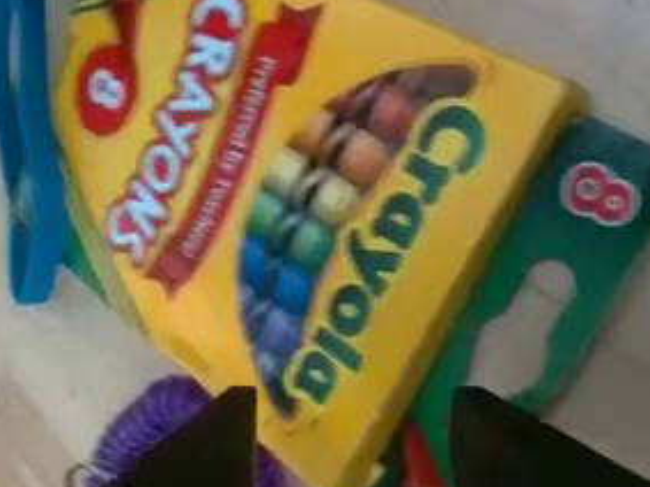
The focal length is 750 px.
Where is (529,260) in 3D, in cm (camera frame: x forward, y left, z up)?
(10.9, -2.9, -0.3)

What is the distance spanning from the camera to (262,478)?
135mm

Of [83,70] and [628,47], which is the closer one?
[628,47]

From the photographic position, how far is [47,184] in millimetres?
154

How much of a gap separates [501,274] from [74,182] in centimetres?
8.7

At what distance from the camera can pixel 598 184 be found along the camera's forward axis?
10.5 cm

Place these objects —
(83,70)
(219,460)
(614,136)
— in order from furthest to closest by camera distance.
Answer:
(83,70), (614,136), (219,460)

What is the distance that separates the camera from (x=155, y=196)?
0.448 feet

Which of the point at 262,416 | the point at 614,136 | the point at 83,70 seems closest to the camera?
the point at 614,136

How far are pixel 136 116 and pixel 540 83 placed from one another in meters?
0.07

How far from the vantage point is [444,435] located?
114 millimetres

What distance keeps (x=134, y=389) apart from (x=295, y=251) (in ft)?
0.19

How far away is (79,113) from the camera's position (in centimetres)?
14.8

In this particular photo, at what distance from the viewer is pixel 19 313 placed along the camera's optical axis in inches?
6.92

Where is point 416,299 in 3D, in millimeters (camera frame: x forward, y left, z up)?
(111, -13, -8)

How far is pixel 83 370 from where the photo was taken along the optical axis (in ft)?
0.54

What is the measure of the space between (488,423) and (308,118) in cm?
5.6

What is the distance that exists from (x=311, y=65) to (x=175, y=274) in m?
0.04

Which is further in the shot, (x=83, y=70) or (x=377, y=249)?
(x=83, y=70)

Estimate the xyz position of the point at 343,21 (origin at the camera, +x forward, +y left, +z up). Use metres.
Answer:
(0.118, -0.003, 0.034)

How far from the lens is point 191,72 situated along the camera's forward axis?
13.3 centimetres

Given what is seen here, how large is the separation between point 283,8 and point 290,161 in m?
0.03
